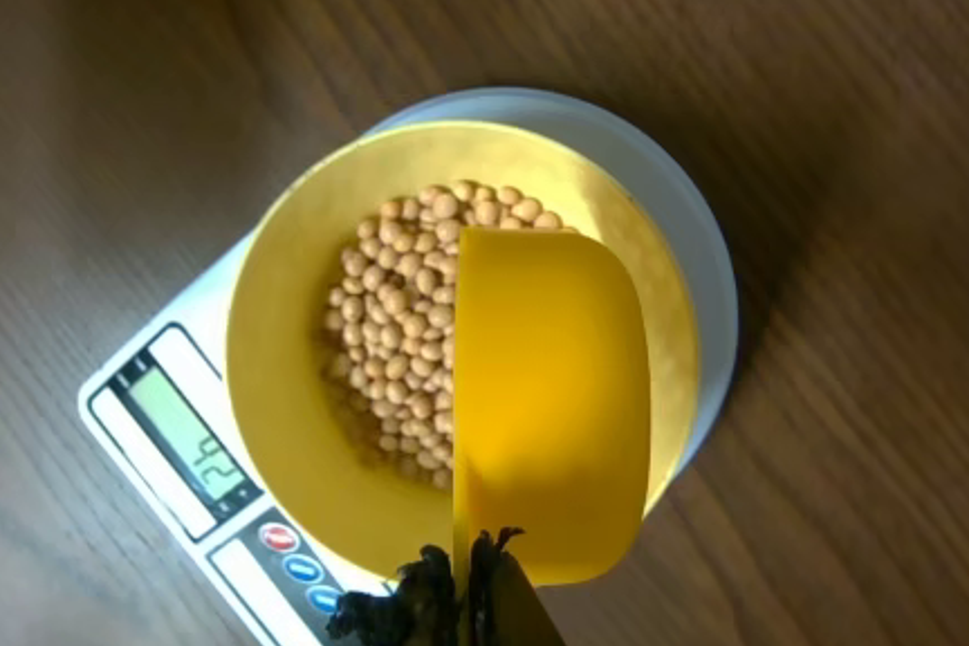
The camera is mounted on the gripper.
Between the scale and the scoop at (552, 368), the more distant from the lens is the scale.
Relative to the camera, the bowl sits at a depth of 8 inches.
